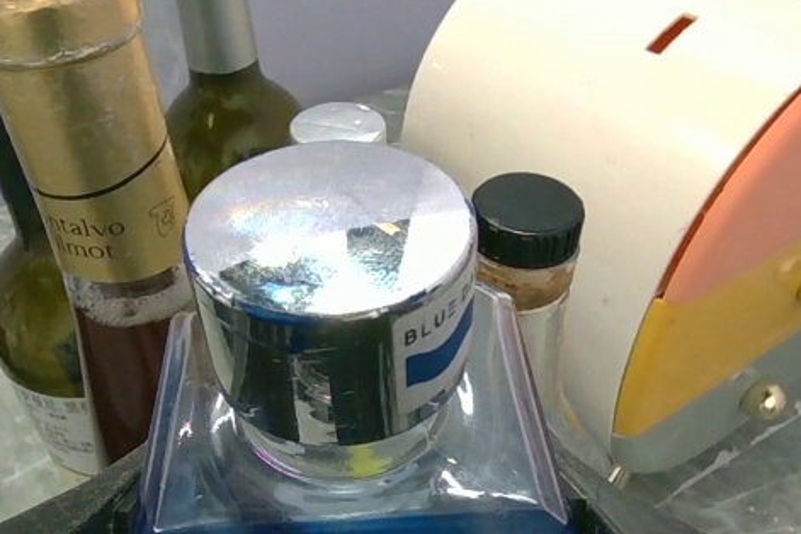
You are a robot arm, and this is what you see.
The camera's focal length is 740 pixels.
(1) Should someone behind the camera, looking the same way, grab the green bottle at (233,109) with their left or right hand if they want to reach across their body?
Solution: right
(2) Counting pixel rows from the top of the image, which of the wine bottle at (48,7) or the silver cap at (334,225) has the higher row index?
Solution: the silver cap
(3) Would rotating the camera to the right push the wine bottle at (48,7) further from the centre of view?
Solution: yes
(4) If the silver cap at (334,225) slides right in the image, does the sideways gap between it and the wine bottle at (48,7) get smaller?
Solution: no
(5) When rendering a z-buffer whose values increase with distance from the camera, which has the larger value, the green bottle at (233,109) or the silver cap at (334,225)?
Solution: the green bottle
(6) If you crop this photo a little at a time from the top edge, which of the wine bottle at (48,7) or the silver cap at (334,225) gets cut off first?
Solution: the wine bottle
